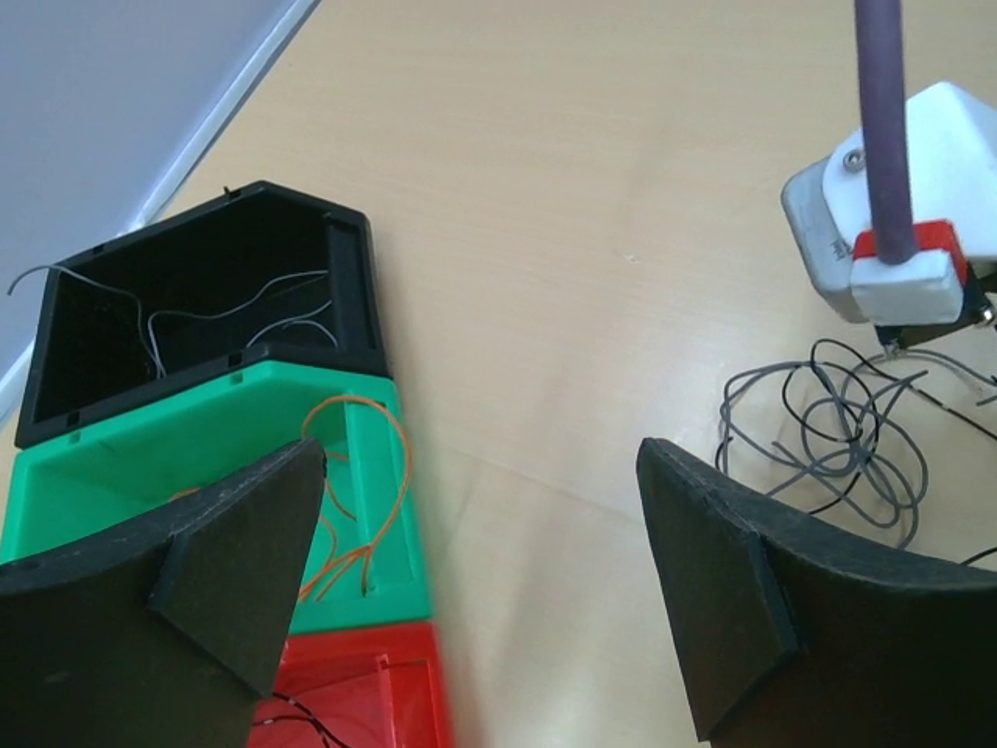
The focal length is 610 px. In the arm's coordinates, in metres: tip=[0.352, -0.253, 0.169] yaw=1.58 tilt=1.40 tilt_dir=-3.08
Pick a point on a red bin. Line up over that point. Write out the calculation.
Red bin: pixel (366, 703)
Going straight down, the gripper lands at: (585, 572)
Offset right in the image ≈ -0.100 m
Offset up in the image ≈ -0.053 m
Image right, in the arm's axes = (cos(yaw), sin(yaw)) = (cos(1.58), sin(1.58)) = (-0.009, 1.000)
Image up, in the arm's axes = (-sin(yaw), cos(yaw)) = (-1.000, -0.009)
Move = offset right × image right + offset up × image up = -0.100 × (-0.009, 1.000) + (-0.053) × (-1.000, -0.009) = (0.054, -0.100) m
Goal = tip + move = (0.352, -0.253) + (0.054, -0.100) = (0.406, -0.353) m
Distance to move = √(0.054² + (-0.100)²) = 0.114 m
Lined up before the move (within 0.02 m)? 0.114 ≥ 0.02, so no
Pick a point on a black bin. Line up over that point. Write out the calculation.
Black bin: pixel (351, 298)
Going straight down, the gripper lands at: (585, 572)
Offset right in the image ≈ -0.107 m
Offset up in the image ≈ 0.138 m
Image right, in the arm's axes = (cos(yaw), sin(yaw)) = (cos(1.58), sin(1.58)) = (-0.009, 1.000)
Image up, in the arm's axes = (-sin(yaw), cos(yaw)) = (-1.000, -0.009)
Move = offset right × image right + offset up × image up = -0.107 × (-0.009, 1.000) + 0.138 × (-1.000, -0.009) = (-0.137, -0.108) m
Goal = tip + move = (0.352, -0.253) + (-0.137, -0.108) = (0.215, -0.361) m
Distance to move = √((-0.137)² + (-0.108)²) = 0.174 m
Lined up before the move (within 0.02 m)? 0.174 ≥ 0.02, so no
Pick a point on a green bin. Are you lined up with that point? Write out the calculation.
Green bin: pixel (94, 469)
Going straight down, the gripper lands at: (585, 572)
Offset right in the image ≈ -0.230 m
Offset up in the image ≈ 0.049 m
Image right, in the arm's axes = (cos(yaw), sin(yaw)) = (cos(1.58), sin(1.58)) = (-0.009, 1.000)
Image up, in the arm's axes = (-sin(yaw), cos(yaw)) = (-1.000, -0.009)
Move = offset right × image right + offset up × image up = -0.230 × (-0.009, 1.000) + 0.049 × (-1.000, -0.009) = (-0.047, -0.230) m
Goal = tip + move = (0.352, -0.253) + (-0.047, -0.230) = (0.305, -0.483) m
Distance to move = √((-0.047)² + (-0.230)²) = 0.235 m
Lined up (within 0.02 m)? 0.235 ≥ 0.02, so no
